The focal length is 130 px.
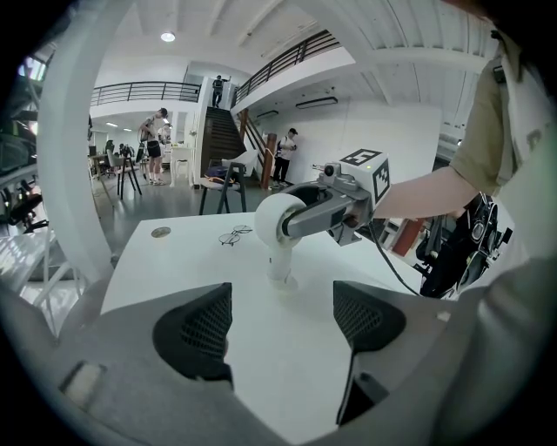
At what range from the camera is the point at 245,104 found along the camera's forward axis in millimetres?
3311

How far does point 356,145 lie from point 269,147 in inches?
73.40

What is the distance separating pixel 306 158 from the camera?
134.63 inches

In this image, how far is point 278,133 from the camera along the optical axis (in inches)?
158.49

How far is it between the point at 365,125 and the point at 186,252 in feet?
10.901

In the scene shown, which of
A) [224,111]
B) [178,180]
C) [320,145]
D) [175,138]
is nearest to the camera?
[178,180]

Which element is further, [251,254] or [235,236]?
[235,236]

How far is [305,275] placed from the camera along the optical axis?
277mm

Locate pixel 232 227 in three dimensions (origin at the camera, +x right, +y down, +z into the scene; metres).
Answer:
(-0.151, 0.030, 0.404)

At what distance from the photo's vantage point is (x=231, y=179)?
106.5cm

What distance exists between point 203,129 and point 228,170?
65.94 inches

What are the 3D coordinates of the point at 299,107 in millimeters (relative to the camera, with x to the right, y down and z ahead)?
(483, -2738, 2659)

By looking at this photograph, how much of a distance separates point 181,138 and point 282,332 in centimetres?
608.0

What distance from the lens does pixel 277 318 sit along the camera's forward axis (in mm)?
180

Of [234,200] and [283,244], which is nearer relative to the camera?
[283,244]

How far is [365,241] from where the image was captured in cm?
48.5

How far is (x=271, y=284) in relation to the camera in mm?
241
